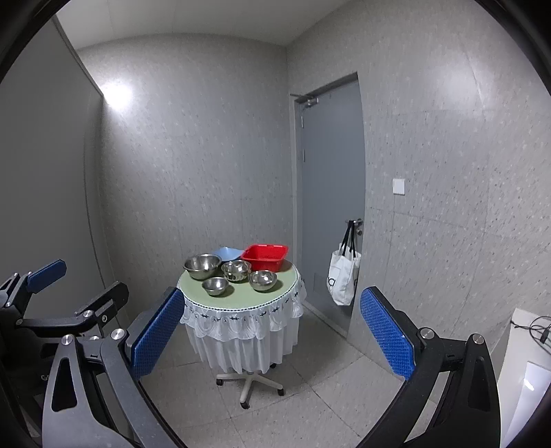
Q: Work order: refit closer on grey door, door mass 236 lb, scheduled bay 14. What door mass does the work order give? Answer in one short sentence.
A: The work order gives a door mass of 236 lb.
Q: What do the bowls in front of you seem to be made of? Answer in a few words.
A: Shiny metal, likely stainless steel
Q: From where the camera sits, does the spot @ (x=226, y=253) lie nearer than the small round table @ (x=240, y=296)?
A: No
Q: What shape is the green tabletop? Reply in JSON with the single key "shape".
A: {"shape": "round"}
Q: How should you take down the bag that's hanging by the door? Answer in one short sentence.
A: Grip it by its black straps and lift them clear of the door handle before pulling it away.
